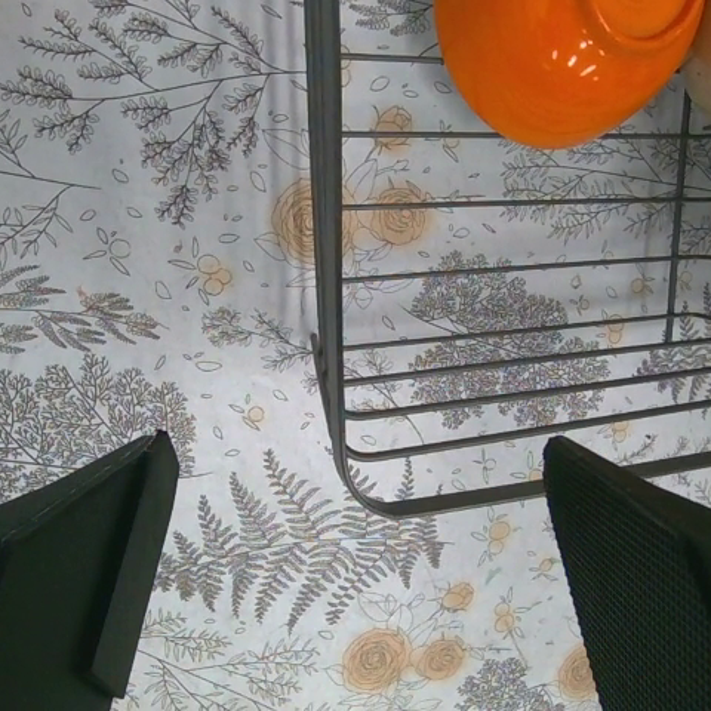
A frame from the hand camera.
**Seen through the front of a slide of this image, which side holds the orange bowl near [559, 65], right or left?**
Right.

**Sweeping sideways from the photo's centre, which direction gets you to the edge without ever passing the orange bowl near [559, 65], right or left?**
Left.

